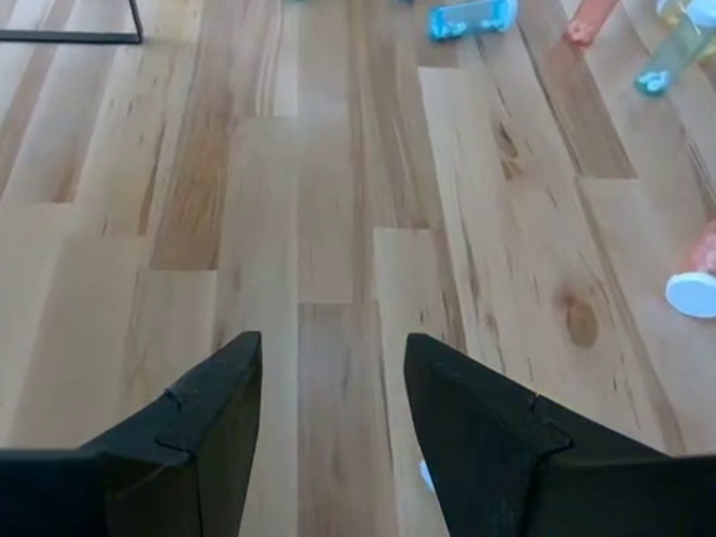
> Moving your eyes upward from the bottom of the picture, which do you hit first: the white cap near (698, 291) or the pink bottle near (582, 27)?
A) the pink bottle
B) the white cap
B
> Suppose a sheet of paper hides the photo's right half. Would most of the pink bottle near (582, 27) be hidden?
A) yes
B) no
A
> If the photo were rotated 90 degrees clockwise, which would be further left: the pink bottle near (582, 27) or the white cap near (698, 291)?
A) the pink bottle
B) the white cap
B
> If this were one lens of a stereo pair, which would show the larger disparity between left and right images: the pink bottle near (582, 27) or the white cap near (698, 291)?
A) the pink bottle
B) the white cap
B
